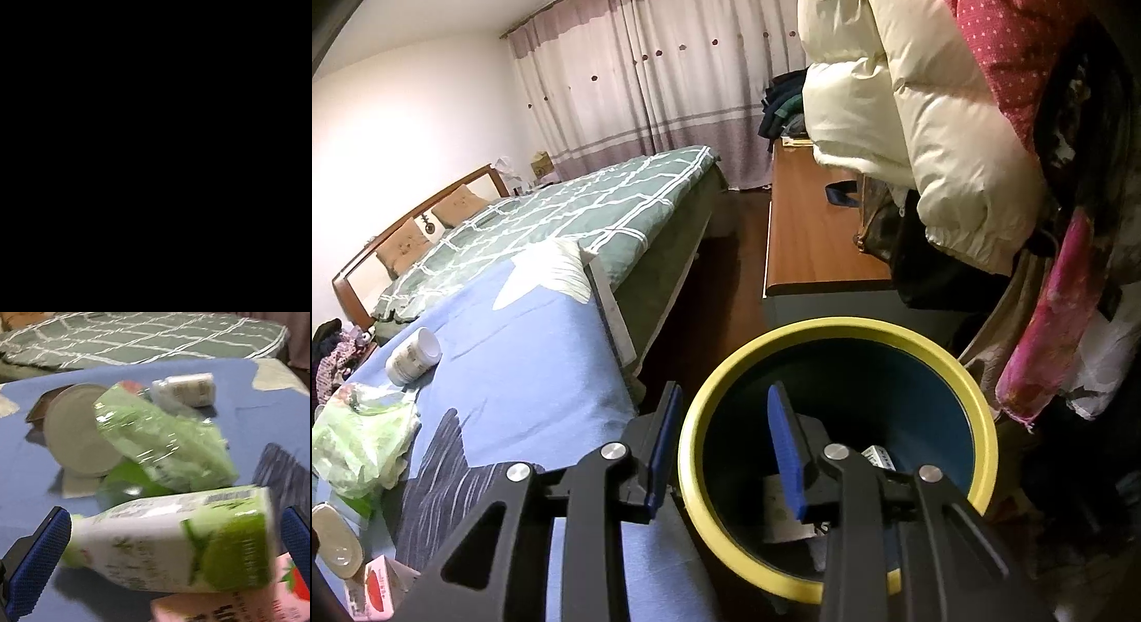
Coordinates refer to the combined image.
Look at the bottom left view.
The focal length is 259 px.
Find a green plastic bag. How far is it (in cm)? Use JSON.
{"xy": [162, 444], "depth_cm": 19.4}
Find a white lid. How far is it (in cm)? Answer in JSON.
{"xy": [77, 436], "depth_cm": 24.6}
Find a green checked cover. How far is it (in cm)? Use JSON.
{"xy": [132, 335], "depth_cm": 155.5}
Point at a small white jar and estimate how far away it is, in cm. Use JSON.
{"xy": [186, 389], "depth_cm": 34.1}
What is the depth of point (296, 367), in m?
2.64
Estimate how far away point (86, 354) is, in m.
1.20
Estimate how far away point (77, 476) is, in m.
0.26
